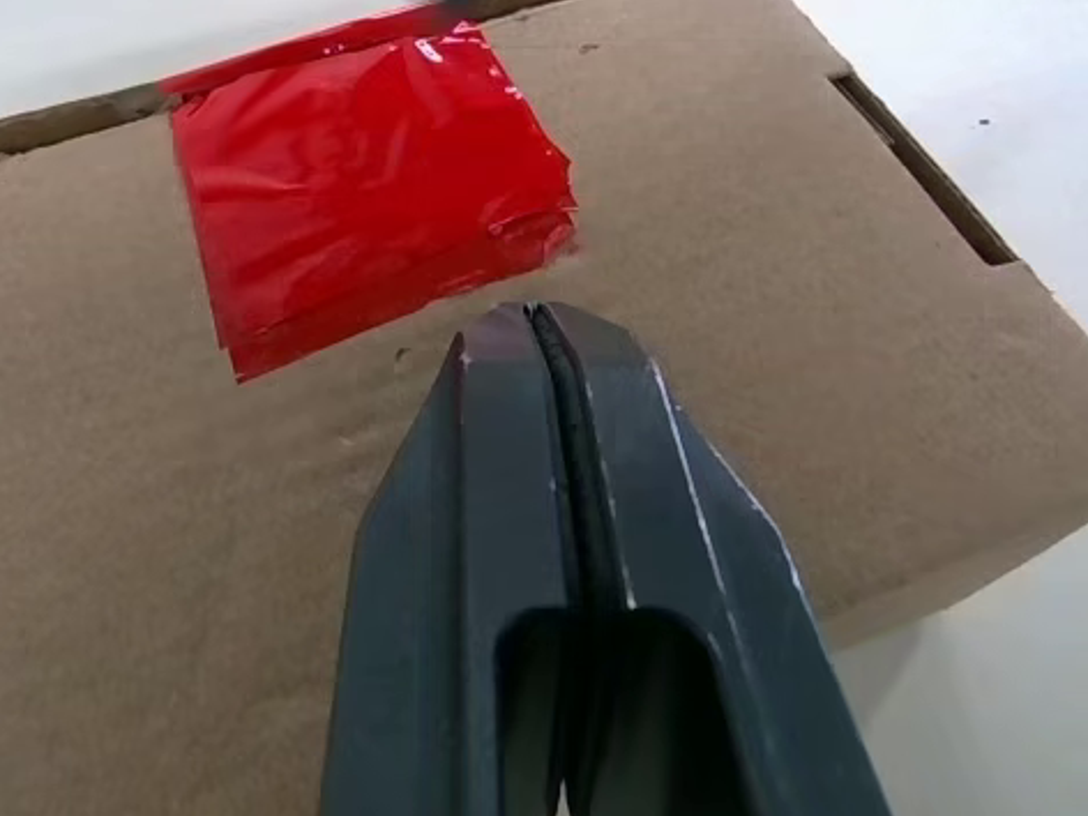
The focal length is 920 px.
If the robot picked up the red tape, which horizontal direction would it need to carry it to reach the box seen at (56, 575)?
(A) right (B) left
(B) left
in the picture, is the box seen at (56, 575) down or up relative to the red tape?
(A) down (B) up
(A) down
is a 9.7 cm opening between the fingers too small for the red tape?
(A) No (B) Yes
(A) No
